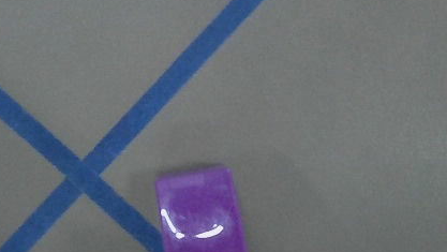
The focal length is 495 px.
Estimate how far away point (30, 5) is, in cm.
21.0
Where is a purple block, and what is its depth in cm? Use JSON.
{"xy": [200, 220], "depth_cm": 19.3}
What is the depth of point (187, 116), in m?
0.214
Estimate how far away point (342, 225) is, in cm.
21.9
